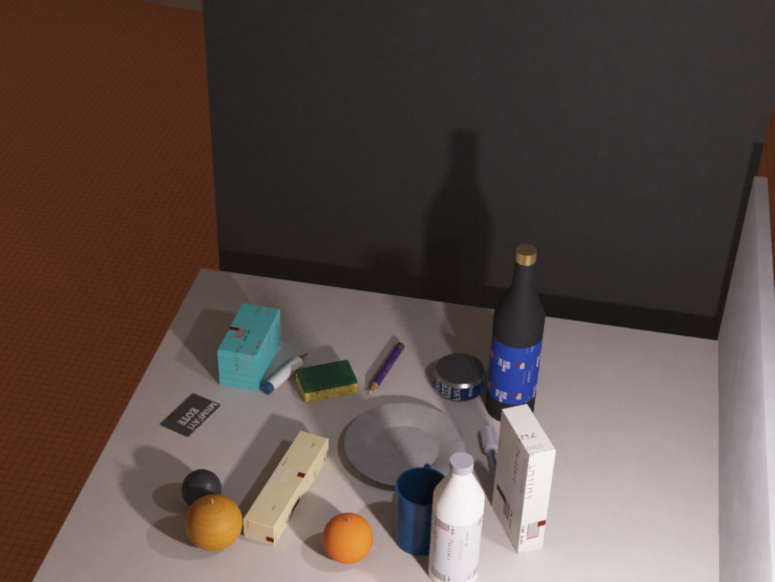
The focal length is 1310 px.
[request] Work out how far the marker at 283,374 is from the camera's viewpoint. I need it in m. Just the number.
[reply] 2.08
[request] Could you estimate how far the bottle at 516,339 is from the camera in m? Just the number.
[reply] 1.93
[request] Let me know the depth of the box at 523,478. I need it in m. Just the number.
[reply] 1.74
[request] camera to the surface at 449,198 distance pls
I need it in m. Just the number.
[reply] 2.30
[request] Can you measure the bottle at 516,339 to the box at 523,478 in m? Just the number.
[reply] 0.26
